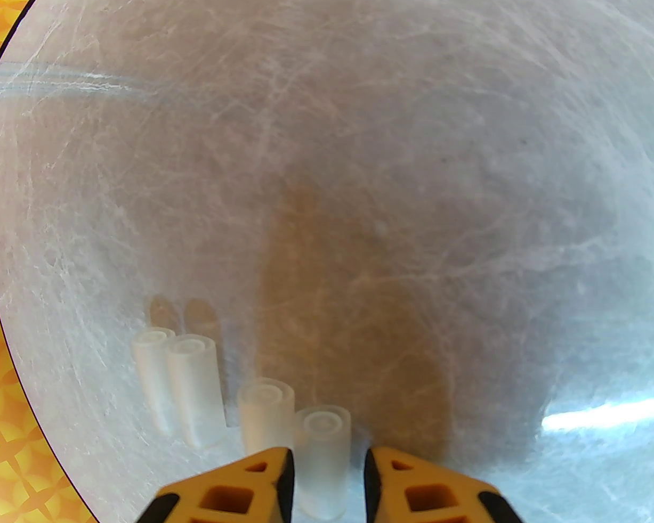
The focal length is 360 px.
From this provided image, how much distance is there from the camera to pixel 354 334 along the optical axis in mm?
85

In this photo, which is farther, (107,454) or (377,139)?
(107,454)

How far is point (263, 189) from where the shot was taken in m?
0.087

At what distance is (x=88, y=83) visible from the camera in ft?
0.356

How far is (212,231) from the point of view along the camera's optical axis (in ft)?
0.311

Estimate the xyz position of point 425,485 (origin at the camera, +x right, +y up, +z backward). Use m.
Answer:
(0.022, -0.049, -0.065)

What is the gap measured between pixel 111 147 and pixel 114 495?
24.8cm

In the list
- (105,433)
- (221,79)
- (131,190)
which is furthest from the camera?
(105,433)

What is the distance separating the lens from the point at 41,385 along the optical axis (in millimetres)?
197

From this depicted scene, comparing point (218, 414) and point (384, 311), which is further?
point (218, 414)

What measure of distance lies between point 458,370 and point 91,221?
0.454 feet

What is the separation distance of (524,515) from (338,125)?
0.404ft

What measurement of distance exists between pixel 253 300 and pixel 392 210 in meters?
0.044

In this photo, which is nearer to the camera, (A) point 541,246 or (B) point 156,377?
(A) point 541,246

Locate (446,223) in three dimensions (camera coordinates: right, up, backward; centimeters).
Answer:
(2.5, 0.8, -7.2)

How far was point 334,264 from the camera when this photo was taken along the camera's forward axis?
8.3 centimetres

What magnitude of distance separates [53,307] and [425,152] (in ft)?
0.637

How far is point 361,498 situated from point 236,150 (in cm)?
11.0

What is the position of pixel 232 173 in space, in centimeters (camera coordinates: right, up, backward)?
(-2.4, 2.3, -8.9)

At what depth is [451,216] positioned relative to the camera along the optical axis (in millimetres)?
71

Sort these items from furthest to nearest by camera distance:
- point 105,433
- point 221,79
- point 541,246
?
point 105,433 → point 221,79 → point 541,246

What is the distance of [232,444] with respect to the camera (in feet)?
0.365

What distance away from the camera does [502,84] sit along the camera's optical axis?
0.061 m
